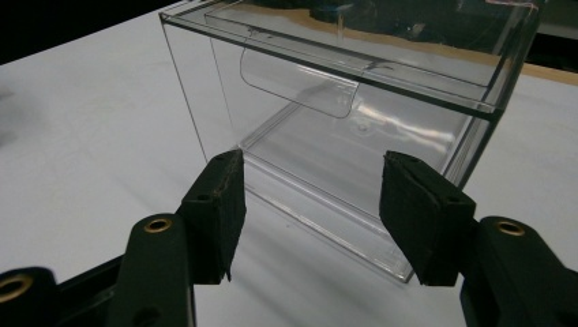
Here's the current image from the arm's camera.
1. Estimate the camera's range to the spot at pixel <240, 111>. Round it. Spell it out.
eighteen centimetres
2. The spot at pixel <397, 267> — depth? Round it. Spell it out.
seventeen centimetres
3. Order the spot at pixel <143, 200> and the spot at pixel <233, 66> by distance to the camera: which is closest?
the spot at pixel <233, 66>
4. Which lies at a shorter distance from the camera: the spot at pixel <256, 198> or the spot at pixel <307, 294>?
the spot at pixel <307, 294>
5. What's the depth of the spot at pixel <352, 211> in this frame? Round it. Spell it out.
nineteen centimetres
